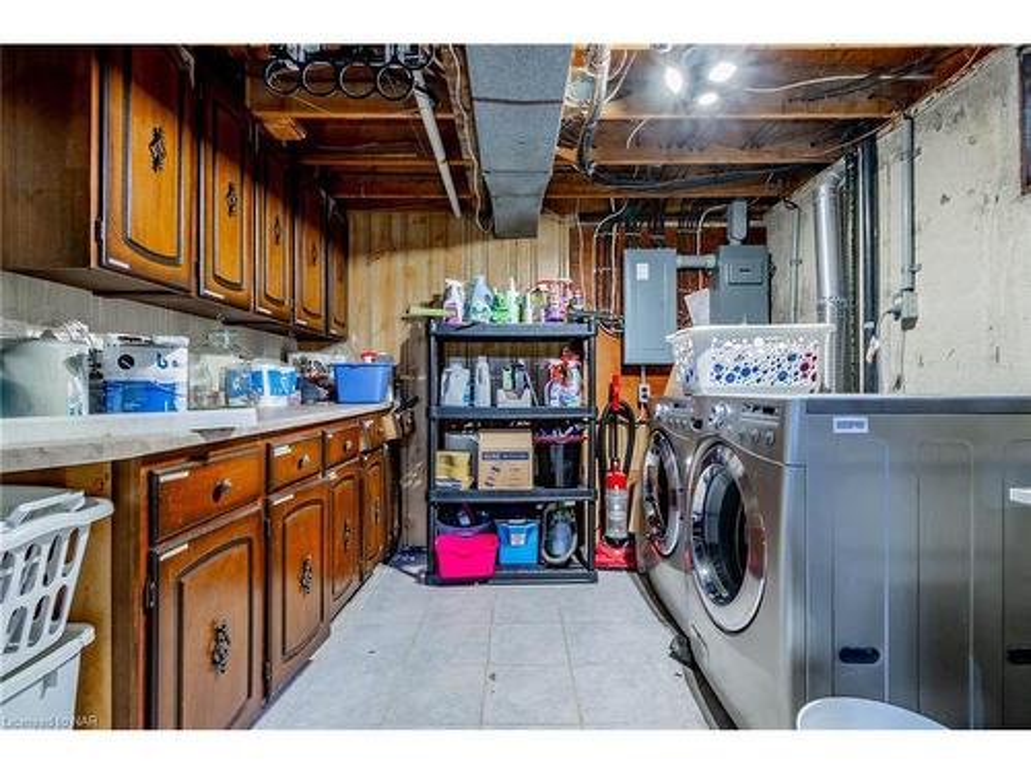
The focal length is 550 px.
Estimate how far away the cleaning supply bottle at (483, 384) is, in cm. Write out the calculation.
Edge pixels: (482, 355), (482, 407)
Real size ≈ 28.9 cm
Apparent size = 407 − 355 = 52 px
Distance = focal length × real size ÷ apparent size = 550 × 28.9 ÷ 52 = 305.7 cm
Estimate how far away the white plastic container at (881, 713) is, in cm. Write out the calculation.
Edge pixels: (795, 725), (944, 725)
Real size ≈ 34.2 cm
Apparent size = 944 − 795 = 149 px
Distance = focal length × real size ÷ apparent size = 550 × 34.2 ÷ 149 = 126.2 cm
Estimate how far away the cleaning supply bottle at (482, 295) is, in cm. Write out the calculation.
Edge pixels: (481, 274), (480, 322)
Real size ≈ 26.6 cm
Apparent size = √((481 − 480)² + (322 − 274)²) = 48 px
Distance = focal length × real size ÷ apparent size = 550 × 26.6 ÷ 48 = 304.8 cm
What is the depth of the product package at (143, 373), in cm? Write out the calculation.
Edge pixels: (99, 373), (188, 373)
Real size ≈ 24.8 cm
Apparent size = 188 − 99 = 89 px
Distance = focal length × real size ÷ apparent size = 550 × 24.8 ÷ 89 = 153.3 cm
